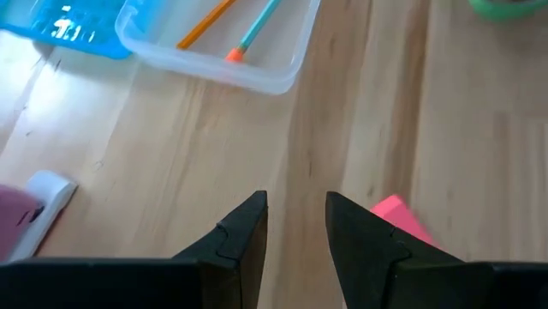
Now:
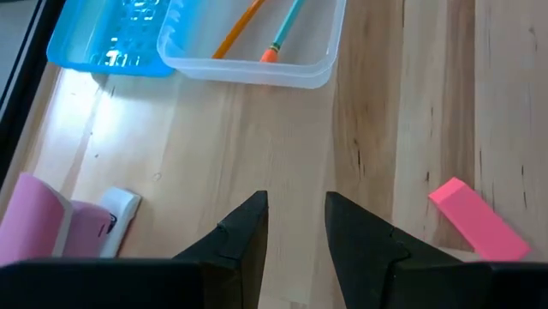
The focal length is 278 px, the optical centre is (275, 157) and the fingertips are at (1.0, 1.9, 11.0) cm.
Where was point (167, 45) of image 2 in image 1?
[127, 25]
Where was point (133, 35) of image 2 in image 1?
[88, 8]
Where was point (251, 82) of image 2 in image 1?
[214, 79]
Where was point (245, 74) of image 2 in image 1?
[208, 70]
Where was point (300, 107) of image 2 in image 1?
[260, 111]
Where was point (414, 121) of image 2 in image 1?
[365, 139]
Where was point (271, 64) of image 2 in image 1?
[236, 64]
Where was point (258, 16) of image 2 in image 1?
[229, 12]
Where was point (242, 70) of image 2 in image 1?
[206, 66]
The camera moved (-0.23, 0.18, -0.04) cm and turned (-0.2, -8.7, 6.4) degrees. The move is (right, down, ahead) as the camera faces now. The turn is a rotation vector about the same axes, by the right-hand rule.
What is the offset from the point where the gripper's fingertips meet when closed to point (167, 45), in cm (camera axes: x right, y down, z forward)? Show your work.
Match in image 1: (127, 25)
Lens distortion: small
With the camera's turn undone = (127, 25) rotated by (0.2, 8.7, -6.4) degrees = (165, 47)
Shift in x = 165 - 167 = -2 px, too small to triangulate
Estimated depth ≈ 21.0 cm
Right of the camera = (x - centre x) * depth / focal length = (167 - 275) * 21.0 / 278 = -8.2 cm
Down from the camera = (y - centre y) * depth / focal length = (45 - 157) * 21.0 / 278 = -8.5 cm
Offset = (right, down, depth) - fingertips = (-8.2, -8.5, 21.0) - (1.0, 1.9, 11.0) = (-9.2, -10.4, 10.0) cm
Is that point where the fingertips would close? no
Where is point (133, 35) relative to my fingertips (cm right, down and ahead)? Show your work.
Match in image 1: (88, 8)
Lens distortion: small
With the camera's turn undone = (88, 8) rotated by (0.2, 8.7, -6.4) degrees = (130, 37)
Shift in x = 130 - 133 = -3 px, too small to triangulate
Estimated depth ≈ 26.5 cm
Right of the camera ≈ -13.7 cm
Down from the camera ≈ -11.7 cm
Offset = (right, down, depth) - fingertips = (-13.7, -11.7, 26.5) - (1.0, 1.9, 11.0) = (-14.7, -13.6, 15.5) cm
Is that point where the fingertips would close? no
